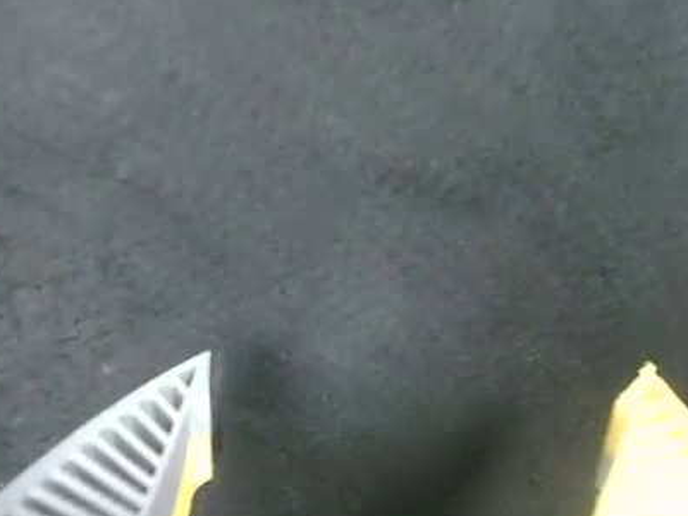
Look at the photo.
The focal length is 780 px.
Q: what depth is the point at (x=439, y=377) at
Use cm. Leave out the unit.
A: 15.0
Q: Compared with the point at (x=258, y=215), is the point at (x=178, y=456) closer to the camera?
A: yes
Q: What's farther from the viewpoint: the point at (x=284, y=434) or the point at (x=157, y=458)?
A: point at (x=284, y=434)
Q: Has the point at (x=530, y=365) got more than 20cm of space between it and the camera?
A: no
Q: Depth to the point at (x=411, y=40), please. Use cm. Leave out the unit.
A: 13.5
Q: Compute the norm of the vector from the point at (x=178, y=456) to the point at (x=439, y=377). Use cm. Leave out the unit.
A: 6.0
